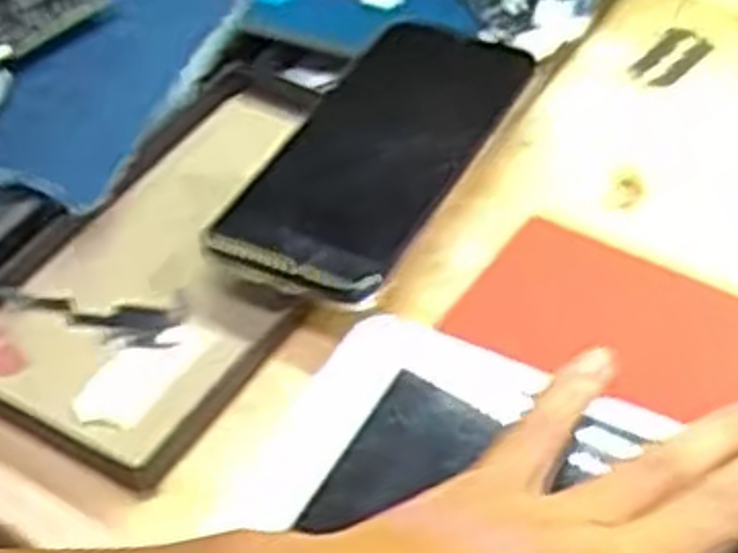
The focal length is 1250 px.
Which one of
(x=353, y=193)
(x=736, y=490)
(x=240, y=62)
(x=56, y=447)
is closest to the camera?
(x=736, y=490)

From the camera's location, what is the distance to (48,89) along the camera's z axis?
0.471 meters

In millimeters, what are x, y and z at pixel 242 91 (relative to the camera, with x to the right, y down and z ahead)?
(-49, -72, 493)

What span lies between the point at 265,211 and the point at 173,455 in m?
0.096

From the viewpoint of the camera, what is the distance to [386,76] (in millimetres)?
467

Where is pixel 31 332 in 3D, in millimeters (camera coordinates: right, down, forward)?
(-113, 19, 429)

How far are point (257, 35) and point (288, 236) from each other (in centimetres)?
10.0

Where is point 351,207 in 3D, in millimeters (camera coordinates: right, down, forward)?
(-6, -24, 438)

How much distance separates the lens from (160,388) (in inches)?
15.95

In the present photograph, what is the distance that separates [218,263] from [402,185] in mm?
69

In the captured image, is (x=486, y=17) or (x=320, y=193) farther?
(x=486, y=17)

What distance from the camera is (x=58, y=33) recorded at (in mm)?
490

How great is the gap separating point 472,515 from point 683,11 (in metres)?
0.281

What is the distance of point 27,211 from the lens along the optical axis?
1.429 feet

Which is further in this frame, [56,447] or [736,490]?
[56,447]

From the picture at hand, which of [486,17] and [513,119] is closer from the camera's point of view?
[513,119]

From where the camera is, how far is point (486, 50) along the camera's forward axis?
0.470 metres

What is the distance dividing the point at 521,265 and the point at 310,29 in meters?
0.148

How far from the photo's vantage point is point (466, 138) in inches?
17.20

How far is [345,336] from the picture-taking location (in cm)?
39.9

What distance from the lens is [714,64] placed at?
19.65 inches

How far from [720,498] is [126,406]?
187mm

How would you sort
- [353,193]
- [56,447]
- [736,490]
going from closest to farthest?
[736,490], [56,447], [353,193]
